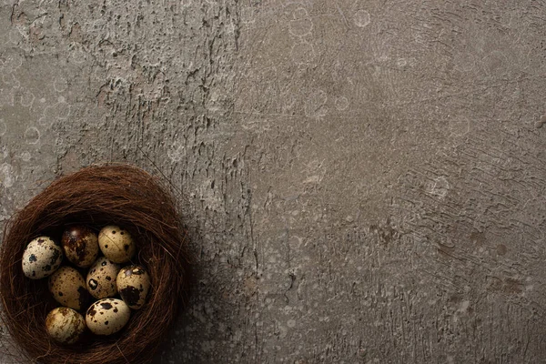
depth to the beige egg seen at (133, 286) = 65.4 centimetres
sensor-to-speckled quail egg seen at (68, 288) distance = 66.4 centimetres
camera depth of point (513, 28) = 73.3 centimetres
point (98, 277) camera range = 66.5 centimetres
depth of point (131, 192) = 68.0 centimetres
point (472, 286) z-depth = 71.7 centimetres
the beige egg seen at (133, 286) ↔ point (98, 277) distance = 3.0 centimetres
